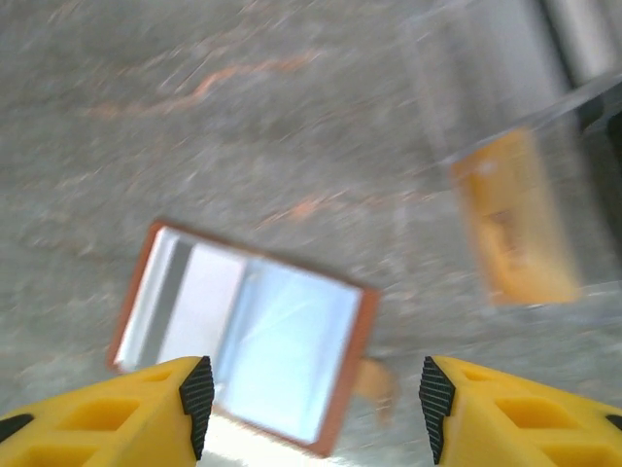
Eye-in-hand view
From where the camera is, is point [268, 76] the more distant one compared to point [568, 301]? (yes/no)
yes

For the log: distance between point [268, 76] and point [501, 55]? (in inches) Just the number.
5.6

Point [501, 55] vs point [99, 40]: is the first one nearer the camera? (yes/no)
yes

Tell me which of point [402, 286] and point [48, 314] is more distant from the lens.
point [48, 314]

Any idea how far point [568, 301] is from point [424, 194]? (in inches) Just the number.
3.8

